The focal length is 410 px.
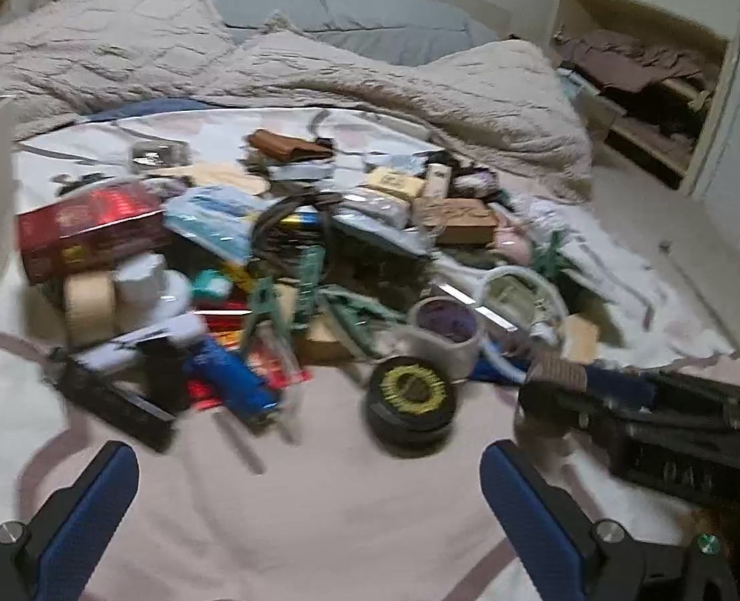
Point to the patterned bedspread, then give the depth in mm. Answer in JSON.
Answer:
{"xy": [297, 551], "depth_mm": 137}

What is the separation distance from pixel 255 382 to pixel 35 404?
0.113 m

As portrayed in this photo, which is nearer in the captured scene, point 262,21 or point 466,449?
point 466,449

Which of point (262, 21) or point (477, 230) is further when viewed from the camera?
point (262, 21)

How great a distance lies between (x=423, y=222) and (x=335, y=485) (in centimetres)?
21.1

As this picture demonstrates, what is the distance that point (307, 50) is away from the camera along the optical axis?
653 millimetres

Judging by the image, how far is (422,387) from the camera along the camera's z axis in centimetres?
20.2

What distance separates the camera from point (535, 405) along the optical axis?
177 mm

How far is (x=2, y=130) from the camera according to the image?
17.0 cm

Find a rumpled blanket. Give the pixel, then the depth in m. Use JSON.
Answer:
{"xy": [243, 64], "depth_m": 0.576}

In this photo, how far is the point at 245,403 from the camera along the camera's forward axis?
0.585 feet

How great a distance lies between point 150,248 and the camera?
205mm

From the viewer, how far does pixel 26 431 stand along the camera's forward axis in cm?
13.1

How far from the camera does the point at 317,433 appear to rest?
0.187 m

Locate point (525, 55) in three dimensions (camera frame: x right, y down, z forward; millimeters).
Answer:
(335, -496, 688)

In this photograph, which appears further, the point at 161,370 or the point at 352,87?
the point at 352,87

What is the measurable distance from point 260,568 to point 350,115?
0.543m

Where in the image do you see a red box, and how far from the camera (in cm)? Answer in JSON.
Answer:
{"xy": [89, 230], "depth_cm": 17.3}

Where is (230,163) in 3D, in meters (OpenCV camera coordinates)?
(-0.144, -0.149, 0.403)

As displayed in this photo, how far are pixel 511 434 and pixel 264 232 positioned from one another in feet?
0.607
